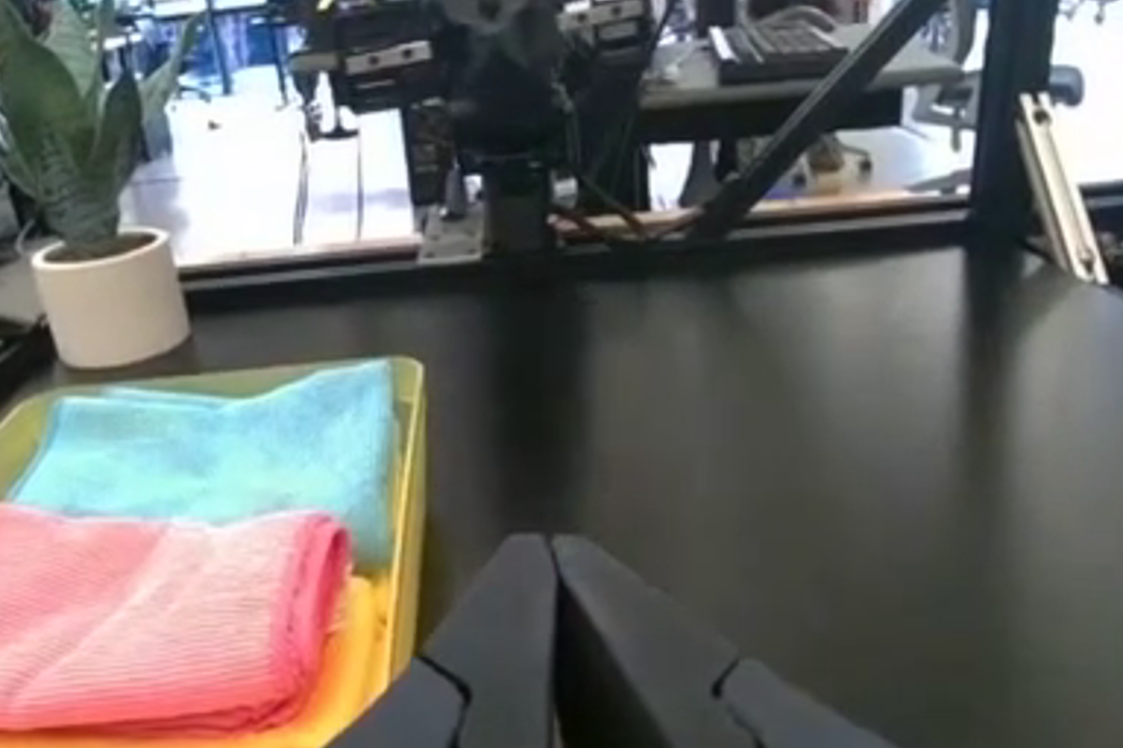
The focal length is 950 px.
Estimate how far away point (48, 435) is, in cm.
40.2
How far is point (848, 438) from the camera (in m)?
0.446
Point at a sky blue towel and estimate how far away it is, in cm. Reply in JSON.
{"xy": [212, 459], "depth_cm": 39.7}
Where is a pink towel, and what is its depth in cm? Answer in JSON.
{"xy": [57, 620], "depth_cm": 29.8}
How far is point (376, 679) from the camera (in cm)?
31.0
